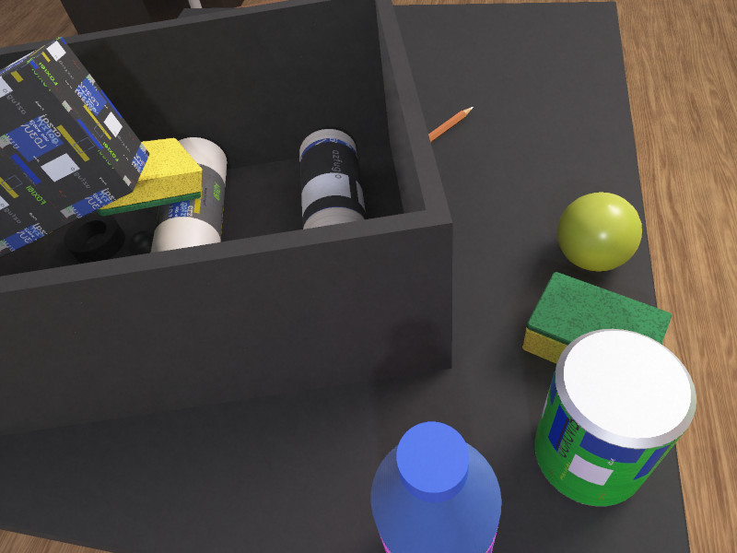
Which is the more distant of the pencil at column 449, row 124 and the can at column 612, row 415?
pencil
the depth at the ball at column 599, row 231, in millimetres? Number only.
450
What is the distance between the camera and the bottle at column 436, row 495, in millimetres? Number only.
228
